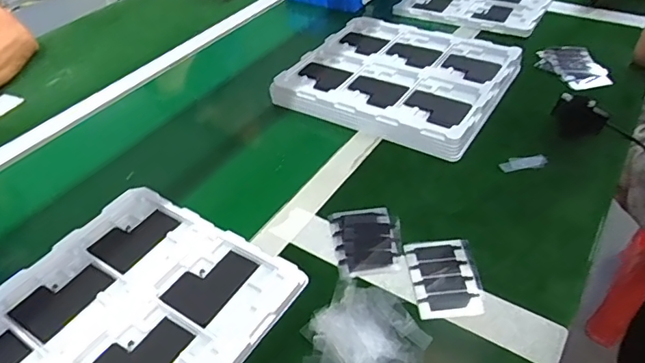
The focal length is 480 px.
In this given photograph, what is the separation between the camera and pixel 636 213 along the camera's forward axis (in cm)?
98.1

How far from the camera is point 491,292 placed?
506mm

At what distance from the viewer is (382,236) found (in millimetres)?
568

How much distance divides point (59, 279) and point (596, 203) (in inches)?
25.07

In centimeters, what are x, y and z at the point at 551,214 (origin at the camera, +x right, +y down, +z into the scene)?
(27.9, 4.1, 58.3)

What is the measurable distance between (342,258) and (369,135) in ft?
0.759

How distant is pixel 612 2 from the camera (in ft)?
3.113

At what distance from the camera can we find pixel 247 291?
1.709 ft

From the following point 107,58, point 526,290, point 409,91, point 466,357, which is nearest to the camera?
point 466,357

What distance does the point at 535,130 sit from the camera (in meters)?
0.697

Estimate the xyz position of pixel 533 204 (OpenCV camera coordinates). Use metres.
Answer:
(0.262, 0.029, 0.596)

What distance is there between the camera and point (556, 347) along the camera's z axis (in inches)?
18.03

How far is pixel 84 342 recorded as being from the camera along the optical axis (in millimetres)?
488

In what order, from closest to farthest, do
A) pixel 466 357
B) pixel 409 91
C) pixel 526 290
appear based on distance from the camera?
pixel 466 357 < pixel 526 290 < pixel 409 91

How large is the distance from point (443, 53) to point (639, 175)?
49.3 cm

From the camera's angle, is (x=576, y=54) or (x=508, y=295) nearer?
(x=508, y=295)

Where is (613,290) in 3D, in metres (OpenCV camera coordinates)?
(0.692, 0.260, 1.141)

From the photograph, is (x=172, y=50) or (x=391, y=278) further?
(x=172, y=50)

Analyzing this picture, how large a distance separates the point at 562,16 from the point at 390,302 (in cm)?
77.4

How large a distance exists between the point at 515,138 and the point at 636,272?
0.667 metres

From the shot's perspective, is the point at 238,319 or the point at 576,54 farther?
the point at 576,54

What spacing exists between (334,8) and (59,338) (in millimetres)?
827

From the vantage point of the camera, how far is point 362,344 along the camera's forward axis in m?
0.471
